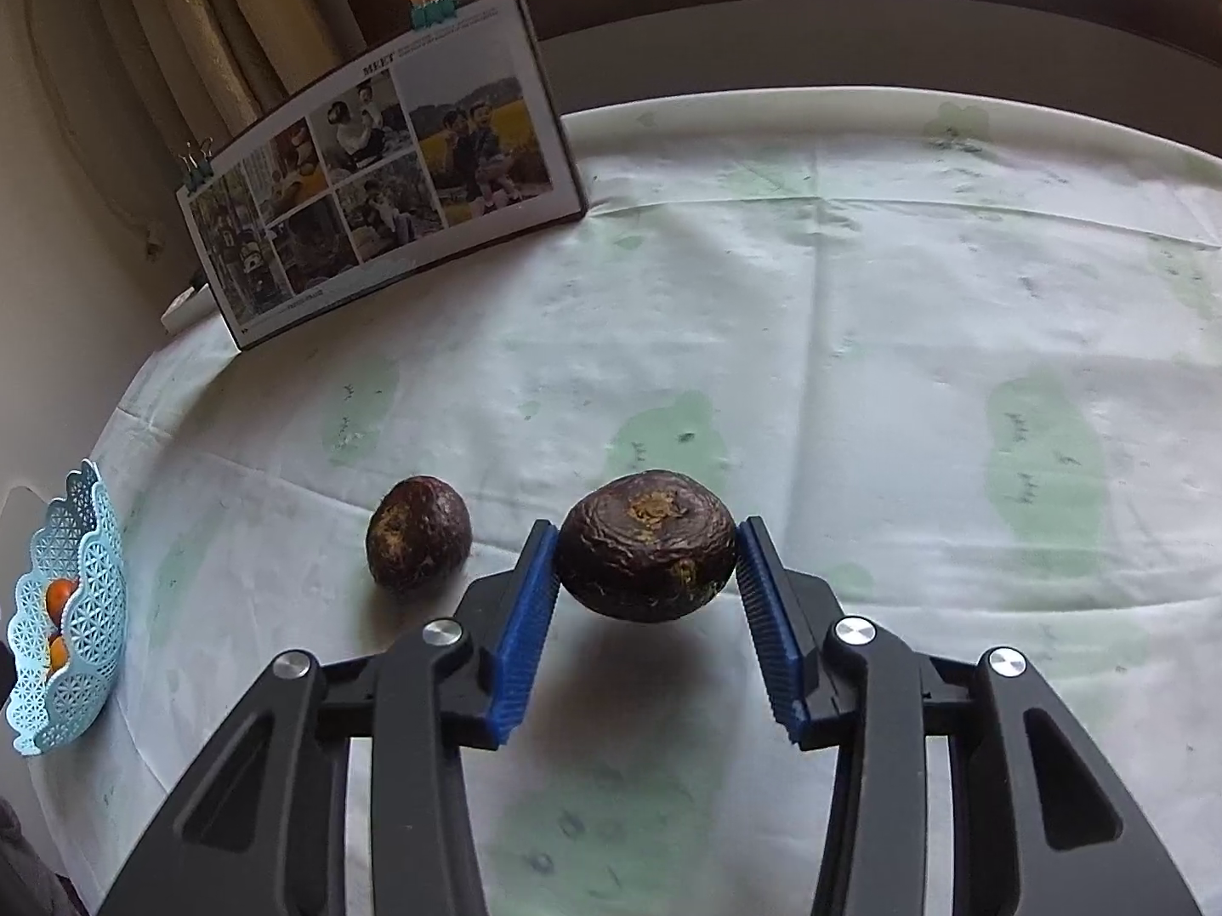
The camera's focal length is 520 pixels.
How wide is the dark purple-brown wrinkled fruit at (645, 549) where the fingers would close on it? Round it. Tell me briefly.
To fit around the dark purple-brown wrinkled fruit at (645, 549), the fingers should spread 4 cm.
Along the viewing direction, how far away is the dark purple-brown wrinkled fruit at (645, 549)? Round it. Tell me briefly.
In camera coordinates, the dark purple-brown wrinkled fruit at (645, 549) has a depth of 10 cm.
